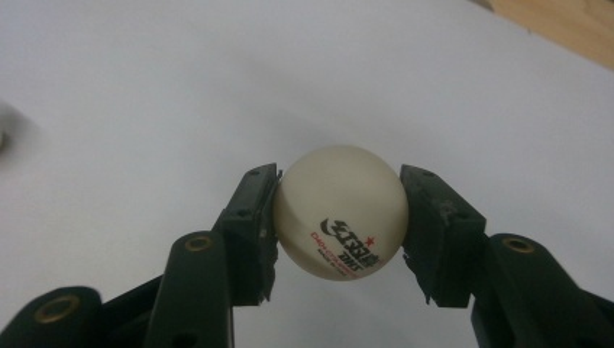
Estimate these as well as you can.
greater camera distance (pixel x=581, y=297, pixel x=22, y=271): pixel x=22, y=271
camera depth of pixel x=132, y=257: 0.179m
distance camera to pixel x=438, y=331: 0.174m
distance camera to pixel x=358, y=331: 0.173m
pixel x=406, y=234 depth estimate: 0.089m
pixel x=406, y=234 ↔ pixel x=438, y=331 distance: 0.120m
